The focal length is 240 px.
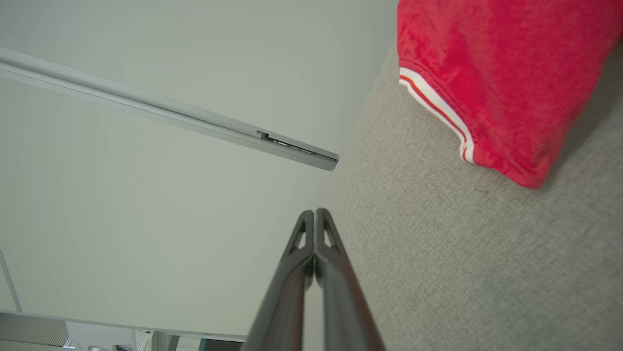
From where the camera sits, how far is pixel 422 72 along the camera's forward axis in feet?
0.614

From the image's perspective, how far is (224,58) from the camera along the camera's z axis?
0.629 m

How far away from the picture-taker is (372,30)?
0.634 meters

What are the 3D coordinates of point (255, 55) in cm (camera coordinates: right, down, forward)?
(-14.6, -37.2, 63.3)

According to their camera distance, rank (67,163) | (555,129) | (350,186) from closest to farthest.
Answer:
(555,129) < (350,186) < (67,163)

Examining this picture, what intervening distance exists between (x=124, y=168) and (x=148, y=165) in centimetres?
7.3

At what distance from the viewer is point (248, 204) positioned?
0.851m

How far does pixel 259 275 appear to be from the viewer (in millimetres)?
1023

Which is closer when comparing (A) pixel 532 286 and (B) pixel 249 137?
(A) pixel 532 286

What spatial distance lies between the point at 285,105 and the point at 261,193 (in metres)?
0.304

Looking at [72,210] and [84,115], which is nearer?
[84,115]

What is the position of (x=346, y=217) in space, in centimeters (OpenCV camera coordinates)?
(4.9, 3.0, 33.5)

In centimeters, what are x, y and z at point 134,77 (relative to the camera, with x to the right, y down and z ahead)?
(-46.8, -31.4, 62.4)

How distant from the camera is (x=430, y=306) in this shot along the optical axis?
168 millimetres

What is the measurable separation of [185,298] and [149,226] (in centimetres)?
38.4

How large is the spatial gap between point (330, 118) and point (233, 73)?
0.978 feet

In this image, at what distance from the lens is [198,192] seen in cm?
80.7

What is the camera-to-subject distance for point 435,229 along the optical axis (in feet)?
0.598

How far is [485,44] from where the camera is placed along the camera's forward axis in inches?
5.13

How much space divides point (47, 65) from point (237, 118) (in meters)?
0.484

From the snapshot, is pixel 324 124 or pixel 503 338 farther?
pixel 324 124

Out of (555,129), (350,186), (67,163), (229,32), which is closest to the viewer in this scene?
(555,129)

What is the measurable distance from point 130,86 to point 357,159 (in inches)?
25.94
